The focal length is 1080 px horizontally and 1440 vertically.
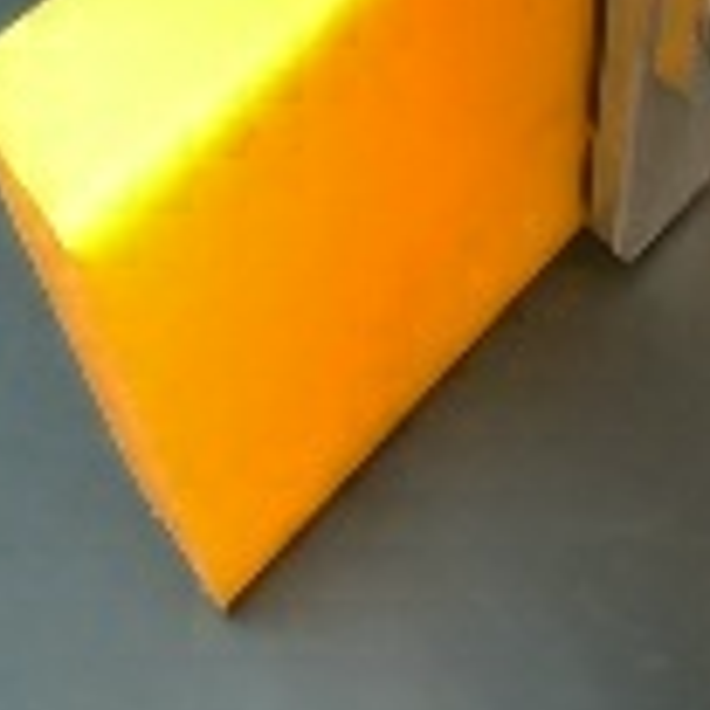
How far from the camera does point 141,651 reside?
12.8 cm

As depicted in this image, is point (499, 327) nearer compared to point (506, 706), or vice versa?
point (506, 706)

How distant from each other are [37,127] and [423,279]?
0.145 feet

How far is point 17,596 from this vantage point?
133 mm

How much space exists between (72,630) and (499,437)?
0.053 meters

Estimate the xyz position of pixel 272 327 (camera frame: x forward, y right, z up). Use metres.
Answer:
(0.107, -0.008, 0.002)

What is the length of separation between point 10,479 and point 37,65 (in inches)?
2.22

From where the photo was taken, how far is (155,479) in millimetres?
115

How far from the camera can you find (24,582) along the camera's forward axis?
134 mm

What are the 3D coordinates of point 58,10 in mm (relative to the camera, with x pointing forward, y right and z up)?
(98, -26, 23)

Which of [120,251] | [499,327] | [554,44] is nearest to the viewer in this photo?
[120,251]

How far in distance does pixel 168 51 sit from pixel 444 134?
30 mm

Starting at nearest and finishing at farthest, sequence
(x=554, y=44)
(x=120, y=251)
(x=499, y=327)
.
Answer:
(x=120, y=251) < (x=554, y=44) < (x=499, y=327)

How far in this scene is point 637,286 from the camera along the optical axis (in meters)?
0.139

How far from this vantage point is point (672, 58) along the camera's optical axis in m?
0.114

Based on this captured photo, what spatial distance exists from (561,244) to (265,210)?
0.172 feet

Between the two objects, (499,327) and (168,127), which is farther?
(499,327)

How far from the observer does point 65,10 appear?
98 mm

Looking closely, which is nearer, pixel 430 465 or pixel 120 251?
pixel 120 251

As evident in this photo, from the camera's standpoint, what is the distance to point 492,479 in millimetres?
130

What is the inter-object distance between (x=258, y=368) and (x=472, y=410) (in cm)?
3.5

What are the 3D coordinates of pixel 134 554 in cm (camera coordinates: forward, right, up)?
(13.3, -2.6, -1.8)

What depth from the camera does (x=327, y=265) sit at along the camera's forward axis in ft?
0.355
